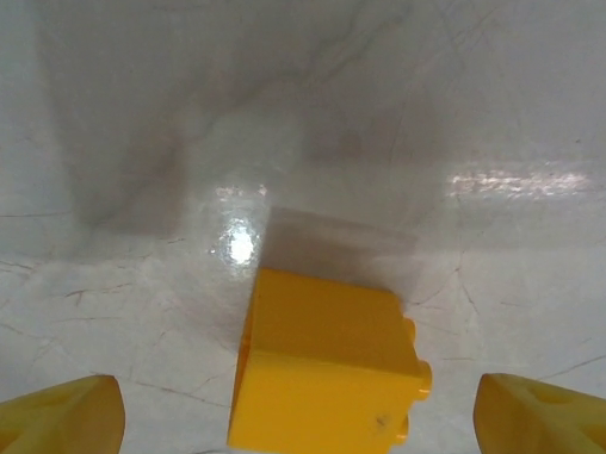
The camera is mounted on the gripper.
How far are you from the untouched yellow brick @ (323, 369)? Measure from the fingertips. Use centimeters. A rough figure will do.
1 centimeter

